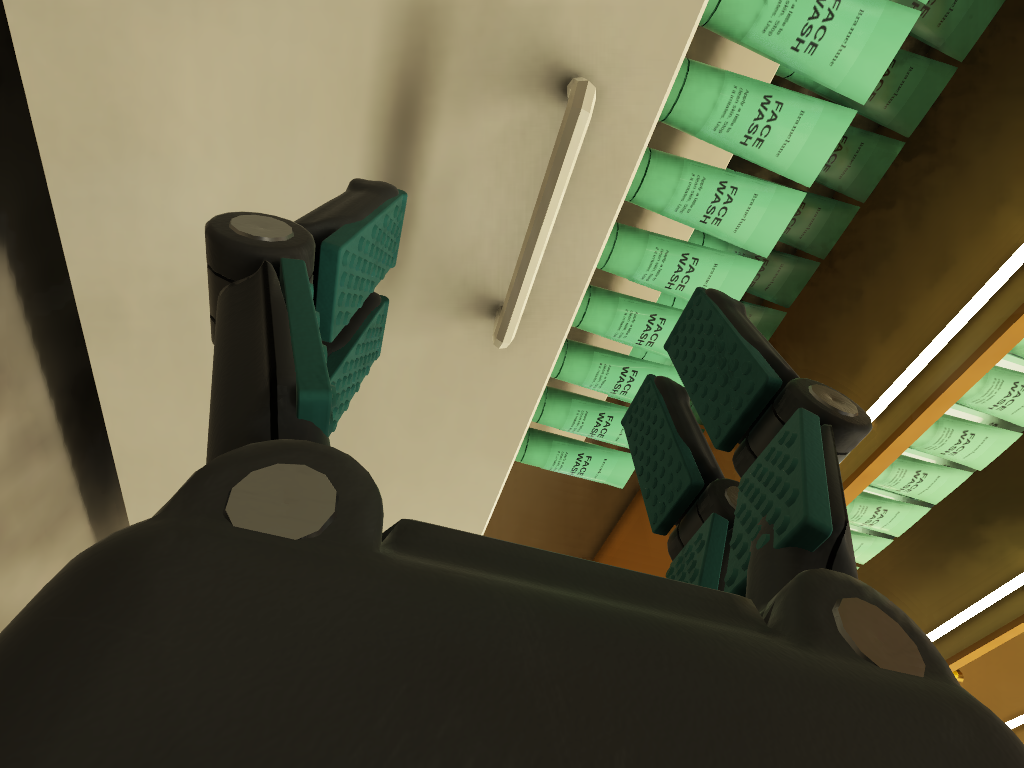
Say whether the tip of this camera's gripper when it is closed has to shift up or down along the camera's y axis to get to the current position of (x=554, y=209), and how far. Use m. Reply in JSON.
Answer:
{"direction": "up", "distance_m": 0.059}

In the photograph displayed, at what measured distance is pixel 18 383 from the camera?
324 mm

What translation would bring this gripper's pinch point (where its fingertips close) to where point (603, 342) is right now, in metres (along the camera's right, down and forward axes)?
(0.111, -0.041, 0.467)

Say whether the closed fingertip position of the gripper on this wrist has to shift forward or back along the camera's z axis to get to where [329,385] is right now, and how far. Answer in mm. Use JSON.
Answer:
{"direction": "back", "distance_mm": 76}

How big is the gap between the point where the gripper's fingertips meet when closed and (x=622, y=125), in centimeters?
13.8

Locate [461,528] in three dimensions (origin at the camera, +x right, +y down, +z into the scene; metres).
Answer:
(-0.039, 0.112, 0.368)

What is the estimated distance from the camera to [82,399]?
0.385 metres

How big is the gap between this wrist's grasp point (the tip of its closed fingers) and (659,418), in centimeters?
4.2

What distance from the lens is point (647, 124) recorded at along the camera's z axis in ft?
0.685

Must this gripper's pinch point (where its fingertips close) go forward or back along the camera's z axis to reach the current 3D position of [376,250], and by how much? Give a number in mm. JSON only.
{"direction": "back", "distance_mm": 23}

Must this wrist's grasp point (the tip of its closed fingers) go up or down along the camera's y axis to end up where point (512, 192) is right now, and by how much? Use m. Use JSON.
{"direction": "up", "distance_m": 0.080}

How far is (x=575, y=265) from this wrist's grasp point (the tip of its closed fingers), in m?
0.131

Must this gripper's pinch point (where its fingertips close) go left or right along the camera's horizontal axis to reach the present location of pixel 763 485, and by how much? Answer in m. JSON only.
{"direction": "right", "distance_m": 0.039}

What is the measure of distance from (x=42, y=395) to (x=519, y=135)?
0.389 metres

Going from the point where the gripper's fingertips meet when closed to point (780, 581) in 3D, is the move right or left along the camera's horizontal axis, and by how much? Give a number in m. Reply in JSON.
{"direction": "right", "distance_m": 0.028}

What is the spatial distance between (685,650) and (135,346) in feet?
1.149

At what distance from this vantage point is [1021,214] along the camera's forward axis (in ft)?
1.450

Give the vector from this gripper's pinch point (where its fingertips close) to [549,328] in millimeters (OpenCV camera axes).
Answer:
(17, -20, 139)

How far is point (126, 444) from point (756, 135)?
533 mm

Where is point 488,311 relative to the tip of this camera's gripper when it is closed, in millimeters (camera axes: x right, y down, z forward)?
(-17, -29, 135)
